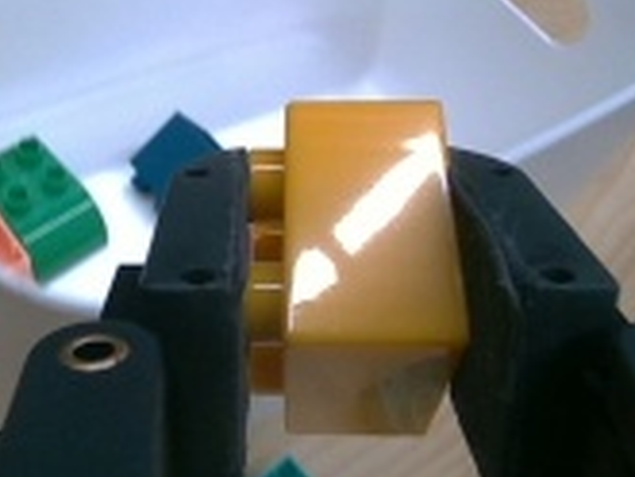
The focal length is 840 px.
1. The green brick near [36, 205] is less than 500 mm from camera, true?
yes
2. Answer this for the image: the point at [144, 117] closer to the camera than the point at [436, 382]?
no
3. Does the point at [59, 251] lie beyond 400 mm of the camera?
no
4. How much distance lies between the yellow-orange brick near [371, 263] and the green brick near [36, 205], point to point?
225 mm
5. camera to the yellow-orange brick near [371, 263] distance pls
96 mm
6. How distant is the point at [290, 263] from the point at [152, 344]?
28 mm
